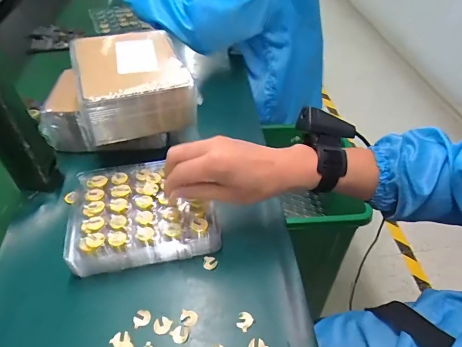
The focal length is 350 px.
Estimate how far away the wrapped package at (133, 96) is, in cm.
49.8
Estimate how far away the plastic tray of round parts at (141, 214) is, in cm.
45.6
